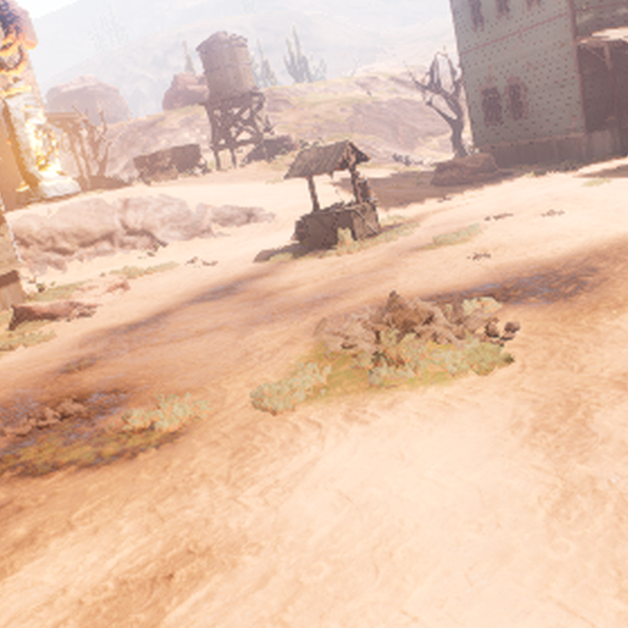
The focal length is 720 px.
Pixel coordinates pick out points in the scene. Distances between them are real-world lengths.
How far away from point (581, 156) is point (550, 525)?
2382 centimetres

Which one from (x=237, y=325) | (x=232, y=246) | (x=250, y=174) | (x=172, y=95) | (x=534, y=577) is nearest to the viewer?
(x=534, y=577)

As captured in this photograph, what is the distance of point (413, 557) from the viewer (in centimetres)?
409

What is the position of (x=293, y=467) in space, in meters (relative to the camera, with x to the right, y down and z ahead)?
(-0.14, 1.20, 5.69)

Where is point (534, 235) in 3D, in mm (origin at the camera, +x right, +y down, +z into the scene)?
(3978, -1411, 12577)

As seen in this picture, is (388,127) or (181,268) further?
(388,127)

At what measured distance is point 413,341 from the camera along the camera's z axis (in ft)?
24.6

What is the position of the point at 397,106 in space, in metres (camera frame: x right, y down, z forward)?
(6.38, -15.41, 53.16)

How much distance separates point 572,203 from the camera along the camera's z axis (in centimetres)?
1506

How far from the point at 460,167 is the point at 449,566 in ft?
80.2

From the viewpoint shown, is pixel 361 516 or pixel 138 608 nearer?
pixel 138 608

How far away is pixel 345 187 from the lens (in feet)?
93.7

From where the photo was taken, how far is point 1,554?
5.41 meters

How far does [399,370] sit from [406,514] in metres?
2.68

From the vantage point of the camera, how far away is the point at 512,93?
2820 cm

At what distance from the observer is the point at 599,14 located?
941 inches

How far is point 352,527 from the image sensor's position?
4.57 m

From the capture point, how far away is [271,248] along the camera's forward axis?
19.6m

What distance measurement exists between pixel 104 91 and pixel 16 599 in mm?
67651

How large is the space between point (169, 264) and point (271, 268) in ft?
17.7

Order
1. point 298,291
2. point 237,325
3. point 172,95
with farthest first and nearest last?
point 172,95
point 298,291
point 237,325

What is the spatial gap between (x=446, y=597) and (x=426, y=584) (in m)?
0.17

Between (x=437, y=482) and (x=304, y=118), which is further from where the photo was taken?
(x=304, y=118)
